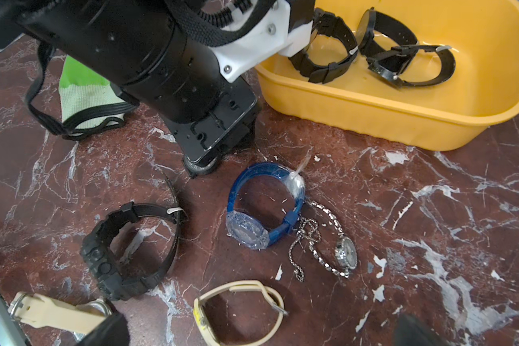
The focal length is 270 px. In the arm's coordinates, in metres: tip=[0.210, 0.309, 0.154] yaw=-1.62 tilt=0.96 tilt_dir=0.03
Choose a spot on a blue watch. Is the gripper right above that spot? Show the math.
Blue watch: at (248, 231)
Where the gripper would land: (282, 328)
Error right in the image ≈ -0.024 m
Error up in the image ≈ 0.065 m
Image right, in the arm's axes = (cos(yaw), sin(yaw)) = (cos(-1.62), sin(-1.62)) = (-0.049, -0.999)
Image up, in the arm's axes = (-sin(yaw), cos(yaw)) = (0.999, -0.049)
Move = error right * image right + error up * image up = -0.024 * (-0.049, -0.999) + 0.065 * (0.999, -0.049) = (0.066, 0.021) m
New position = tip + move = (0.210, 0.309) + (0.066, 0.021) = (0.276, 0.330) m
Distance to move = sqrt(0.066^2 + 0.021^2) = 0.069 m
Lined up (within 0.02 m)? 0.069 >= 0.02, so no
